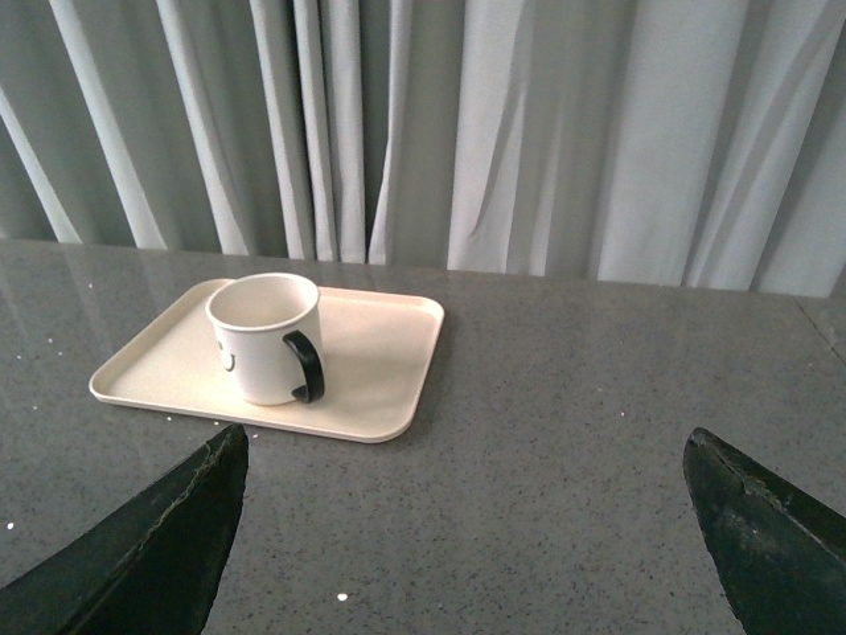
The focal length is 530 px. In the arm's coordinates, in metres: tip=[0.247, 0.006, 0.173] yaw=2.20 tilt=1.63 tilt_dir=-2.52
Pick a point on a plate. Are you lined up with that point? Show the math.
Plate: pixel (377, 359)
Where the gripper would land if lowered straight down: below the picture
Offset right in the picture: about -0.059 m
Offset up in the picture: about 0.373 m
Picture right, in the arm's axes = (cos(yaw), sin(yaw)) = (cos(2.20), sin(2.20)) = (-0.589, 0.808)
Picture up, in the arm's axes = (-sin(yaw), cos(yaw)) = (-0.808, -0.589)
Move = offset right * picture right + offset up * picture up = -0.059 * (-0.589, 0.808) + 0.373 * (-0.808, -0.589) = (-0.267, -0.267) m
Target = tip + move = (0.247, 0.006) + (-0.267, -0.267) = (-0.020, -0.261) m
Distance to move = sqrt((-0.267)^2 + (-0.267)^2) = 0.378 m
Lined up (within 0.02 m)? 0.378 >= 0.02, so no
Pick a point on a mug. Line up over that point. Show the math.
Mug: pixel (267, 338)
Where the gripper would land if lowered straight down: below the picture
Offset right in the picture: about -0.136 m
Offset up in the picture: about 0.291 m
Picture right, in the arm's axes = (cos(yaw), sin(yaw)) = (cos(2.20), sin(2.20)) = (-0.589, 0.808)
Picture up, in the arm's axes = (-sin(yaw), cos(yaw)) = (-0.808, -0.589)
Move = offset right * picture right + offset up * picture up = -0.136 * (-0.589, 0.808) + 0.291 * (-0.808, -0.589) = (-0.155, -0.281) m
Target = tip + move = (0.247, 0.006) + (-0.155, -0.281) = (0.092, -0.275) m
Distance to move = sqrt((-0.155)^2 + (-0.281)^2) = 0.321 m
Lined up to begin with (within 0.02 m)? 0.321 >= 0.02, so no
